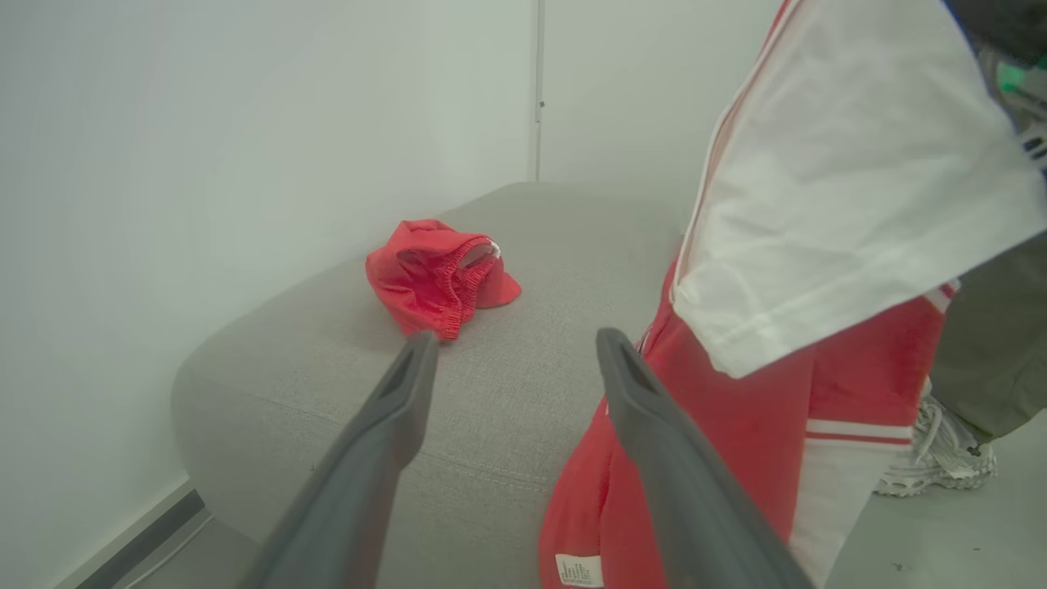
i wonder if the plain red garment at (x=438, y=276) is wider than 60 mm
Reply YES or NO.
YES
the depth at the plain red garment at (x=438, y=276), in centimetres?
Around 41.3 cm.
